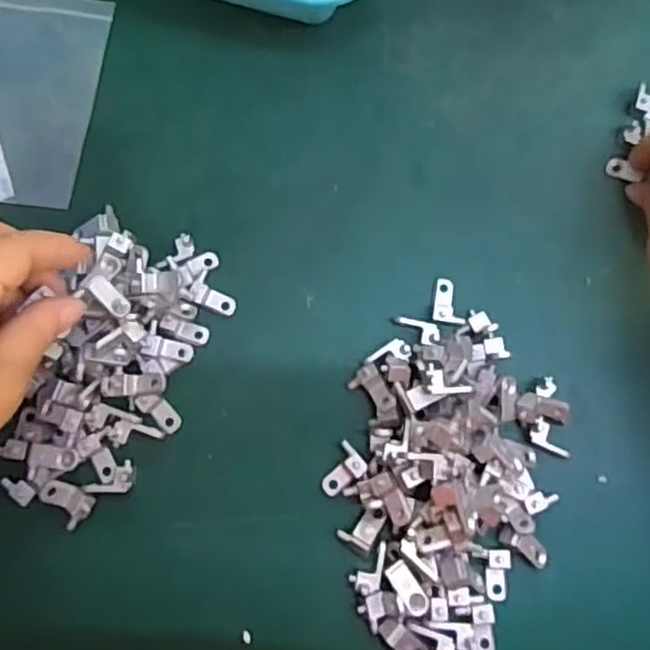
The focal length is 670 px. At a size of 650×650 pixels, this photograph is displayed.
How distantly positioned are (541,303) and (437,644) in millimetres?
166

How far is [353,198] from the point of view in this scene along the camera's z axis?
13.91 inches

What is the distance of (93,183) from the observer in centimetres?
35.2

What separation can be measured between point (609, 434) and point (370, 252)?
0.491ft

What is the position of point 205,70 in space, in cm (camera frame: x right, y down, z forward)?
(-6.6, -14.4, 36.1)

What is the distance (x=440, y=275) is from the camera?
34.9 centimetres

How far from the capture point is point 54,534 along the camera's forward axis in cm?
33.2

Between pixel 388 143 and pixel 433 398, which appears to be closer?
pixel 433 398

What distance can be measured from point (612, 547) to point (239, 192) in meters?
0.26

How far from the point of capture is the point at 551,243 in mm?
351

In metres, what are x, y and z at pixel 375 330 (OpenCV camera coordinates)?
(0.026, -0.001, 0.344)

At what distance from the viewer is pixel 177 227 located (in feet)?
1.15

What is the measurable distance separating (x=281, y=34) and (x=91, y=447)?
23.7 cm

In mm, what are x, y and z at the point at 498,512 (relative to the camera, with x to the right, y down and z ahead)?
(81, 83, 324)

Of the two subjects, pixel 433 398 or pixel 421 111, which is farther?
pixel 421 111

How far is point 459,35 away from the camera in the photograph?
1.185 feet

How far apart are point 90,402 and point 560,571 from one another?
235 mm

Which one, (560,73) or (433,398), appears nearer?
(433,398)

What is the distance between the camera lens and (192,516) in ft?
1.11

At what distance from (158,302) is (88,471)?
0.09 m

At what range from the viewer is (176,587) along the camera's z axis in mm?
337
